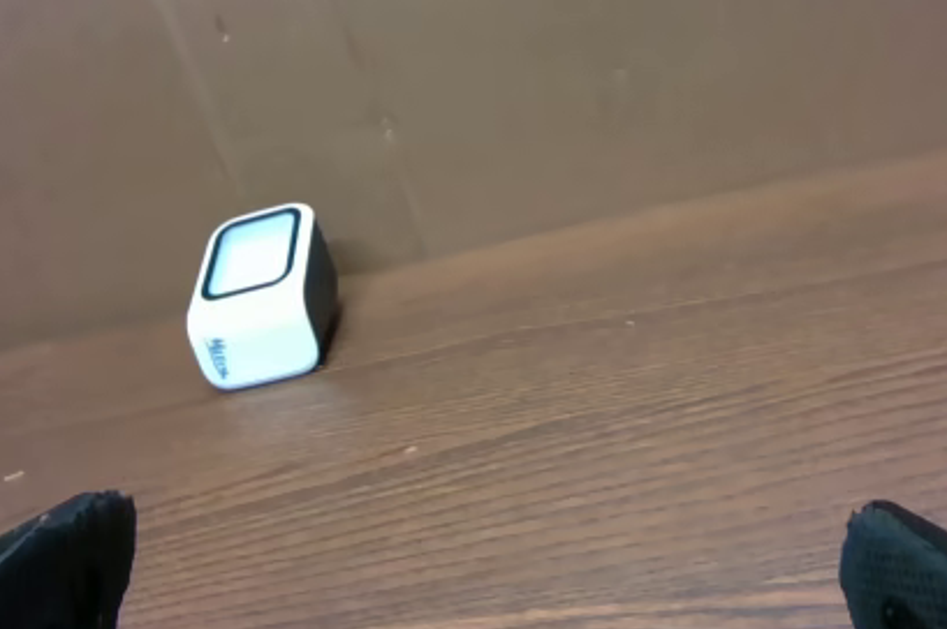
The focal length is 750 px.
> Where along the depth axis is the small white box @ <260, 313>, counting from the camera, in m?
0.522 m
> Judging by the image, how wide do you think the small white box @ <260, 313> is, in m?
0.110 m
